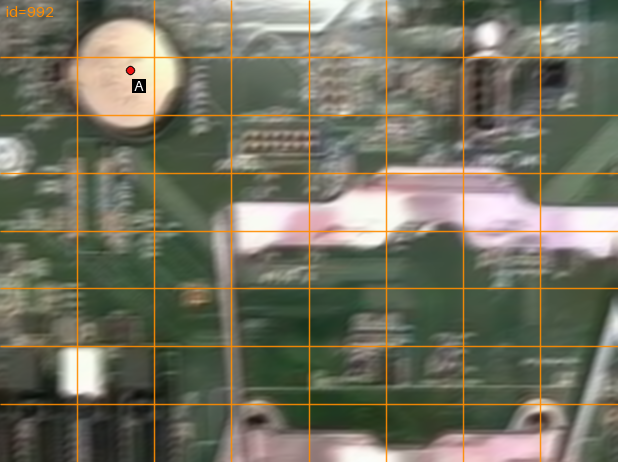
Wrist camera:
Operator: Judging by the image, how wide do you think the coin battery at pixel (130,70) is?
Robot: roughly 2.3 cm
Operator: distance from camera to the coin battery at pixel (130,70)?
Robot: roughly 16.2 cm
